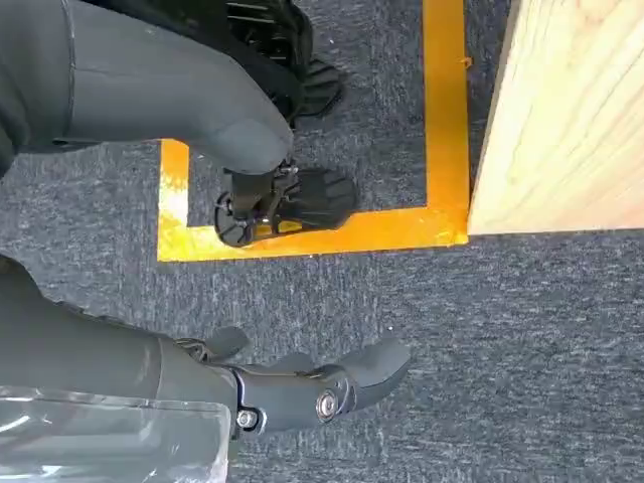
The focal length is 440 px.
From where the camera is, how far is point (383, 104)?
70.9cm

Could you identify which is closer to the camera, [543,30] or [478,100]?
[543,30]

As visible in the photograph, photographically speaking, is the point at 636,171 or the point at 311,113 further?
the point at 311,113

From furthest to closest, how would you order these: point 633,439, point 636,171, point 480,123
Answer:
point 480,123, point 633,439, point 636,171

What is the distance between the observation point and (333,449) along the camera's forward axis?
25.55 inches

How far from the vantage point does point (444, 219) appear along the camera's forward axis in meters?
0.66

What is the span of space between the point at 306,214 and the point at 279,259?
3.50 inches

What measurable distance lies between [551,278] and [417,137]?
0.919 ft

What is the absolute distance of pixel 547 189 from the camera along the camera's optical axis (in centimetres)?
41.6

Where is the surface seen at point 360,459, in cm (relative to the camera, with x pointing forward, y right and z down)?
(63.7, 5.6, 31.9)

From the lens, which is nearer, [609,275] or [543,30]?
[543,30]

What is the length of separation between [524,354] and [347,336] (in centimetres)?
24.5

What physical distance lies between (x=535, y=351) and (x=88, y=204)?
0.82 meters

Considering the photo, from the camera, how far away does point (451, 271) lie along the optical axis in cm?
64.6

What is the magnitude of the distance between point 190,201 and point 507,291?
539 mm

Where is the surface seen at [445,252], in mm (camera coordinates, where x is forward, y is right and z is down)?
(652, 180, 16)

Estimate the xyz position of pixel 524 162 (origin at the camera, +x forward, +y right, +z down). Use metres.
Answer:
(0.348, 0.157, -0.061)

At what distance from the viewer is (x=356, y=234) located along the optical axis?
689mm

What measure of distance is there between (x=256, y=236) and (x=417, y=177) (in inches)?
10.68

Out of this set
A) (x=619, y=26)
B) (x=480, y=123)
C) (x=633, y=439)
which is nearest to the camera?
(x=619, y=26)

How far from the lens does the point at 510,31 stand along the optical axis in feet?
0.66

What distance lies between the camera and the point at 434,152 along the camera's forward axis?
678 mm

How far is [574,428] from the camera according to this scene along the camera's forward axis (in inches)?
22.78
